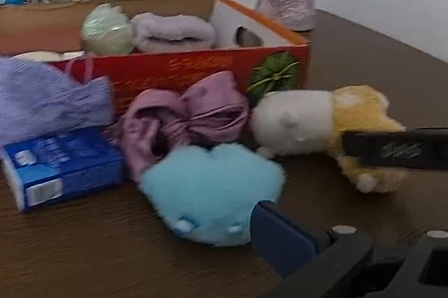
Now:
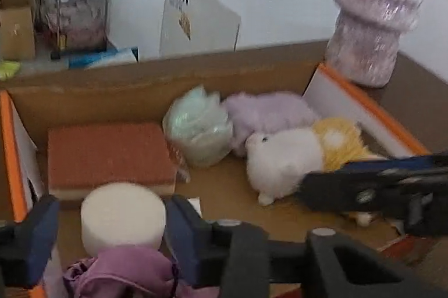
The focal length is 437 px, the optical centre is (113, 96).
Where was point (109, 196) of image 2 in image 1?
[28, 56]
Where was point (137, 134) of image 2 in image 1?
[61, 34]
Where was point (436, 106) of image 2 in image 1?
[357, 42]
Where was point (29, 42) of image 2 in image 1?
hidden
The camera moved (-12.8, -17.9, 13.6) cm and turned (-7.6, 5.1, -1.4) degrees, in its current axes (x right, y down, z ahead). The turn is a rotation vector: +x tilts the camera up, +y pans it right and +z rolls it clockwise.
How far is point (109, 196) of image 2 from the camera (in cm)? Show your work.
In image 1: (28, 56)
Lens distortion: small
Corrected for the turn = (28, 56) rotated by (7.6, -5.1, 1.4) degrees = (-14, -8)
Shift in y = -8 - 196 = -204 px
Pixels from centre = -8 - 96 = -104 px
Depth = (focal length * move down - pixels from centre * move ahead) / shift = (437 * (-17.9) - (-104) * 13.6) / (-204) = (-7822.3 - (-1414.4)) / (-204) = -6407.9 / (-204) = 31.4 cm
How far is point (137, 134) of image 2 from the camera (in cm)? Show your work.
In image 1: (61, 34)
Lens distortion: small
Corrected for the turn = (61, 34) rotated by (7.6, -5.1, 1.4) degrees = (21, -30)
Shift in y = -30 - 134 = -164 px
Pixels from centre = -30 - 96 = -126 px
Depth = (focal length * move down - pixels from centre * move ahead) / shift = (437 * (-17.9) - (-126) * 13.6) / (-164) = (-7822.3 - (-1713.6)) / (-164) = -6108.7 / (-164) = 37.2 cm
